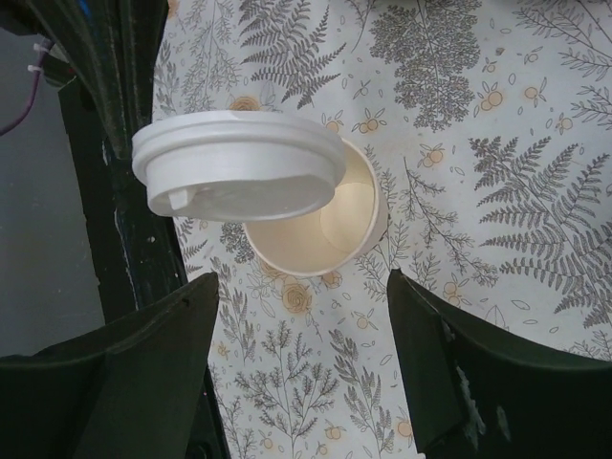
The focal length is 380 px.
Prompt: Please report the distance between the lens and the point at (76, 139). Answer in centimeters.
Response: ~47.7 cm

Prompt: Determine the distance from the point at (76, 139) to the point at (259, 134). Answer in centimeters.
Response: ~46.3 cm

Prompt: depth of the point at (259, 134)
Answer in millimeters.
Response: ~119 mm

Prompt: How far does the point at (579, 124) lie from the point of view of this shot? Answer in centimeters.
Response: ~26.4 cm

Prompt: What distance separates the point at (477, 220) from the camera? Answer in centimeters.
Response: ~28.7 cm

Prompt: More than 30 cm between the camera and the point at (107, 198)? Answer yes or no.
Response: yes

